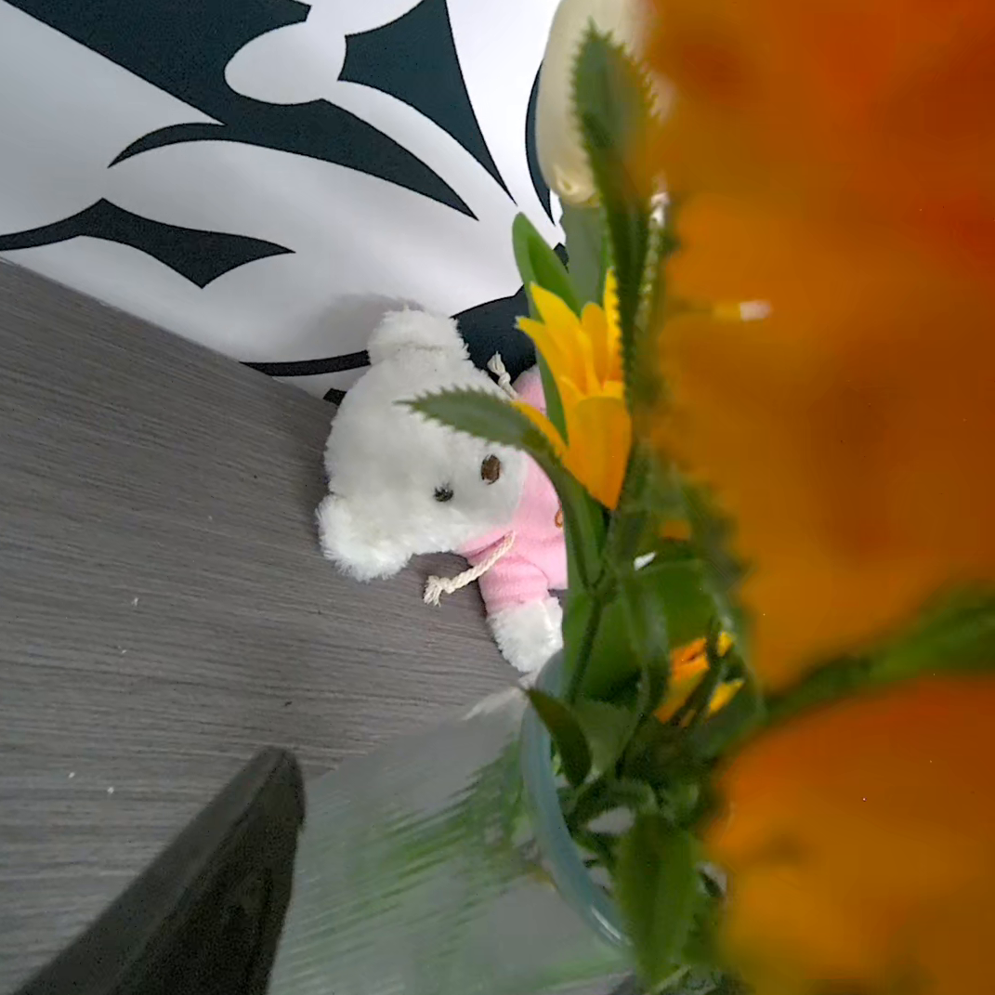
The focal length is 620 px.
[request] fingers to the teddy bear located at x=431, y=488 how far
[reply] The teddy bear located at x=431, y=488 is 25.9 cm away.
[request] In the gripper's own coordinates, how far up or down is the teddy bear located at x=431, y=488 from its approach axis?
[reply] It's 9.6 cm down.
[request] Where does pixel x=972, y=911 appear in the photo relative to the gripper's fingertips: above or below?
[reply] Pixel x=972, y=911 appears below the gripper's fingertips in the photo.
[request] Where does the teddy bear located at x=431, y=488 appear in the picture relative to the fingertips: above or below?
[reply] In the picture, the teddy bear located at x=431, y=488 is above the fingertips.
